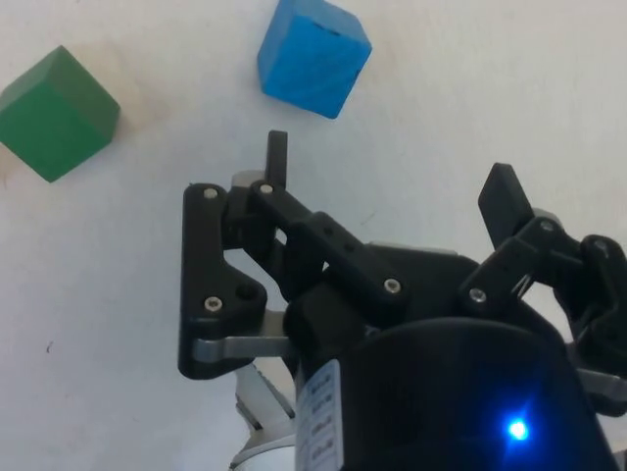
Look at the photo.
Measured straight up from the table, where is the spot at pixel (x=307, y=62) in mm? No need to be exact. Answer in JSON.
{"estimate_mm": 52}

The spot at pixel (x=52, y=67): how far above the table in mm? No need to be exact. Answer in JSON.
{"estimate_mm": 33}

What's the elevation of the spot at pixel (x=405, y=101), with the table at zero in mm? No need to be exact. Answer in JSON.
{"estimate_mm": 0}

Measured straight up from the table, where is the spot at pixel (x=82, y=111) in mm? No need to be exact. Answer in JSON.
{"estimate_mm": 47}

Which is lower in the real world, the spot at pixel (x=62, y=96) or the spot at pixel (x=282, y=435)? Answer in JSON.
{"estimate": "spot at pixel (x=282, y=435)"}

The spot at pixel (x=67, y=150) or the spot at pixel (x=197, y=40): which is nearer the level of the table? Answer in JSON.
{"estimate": "spot at pixel (x=197, y=40)"}

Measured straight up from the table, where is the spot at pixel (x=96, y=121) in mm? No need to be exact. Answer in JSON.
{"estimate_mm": 42}

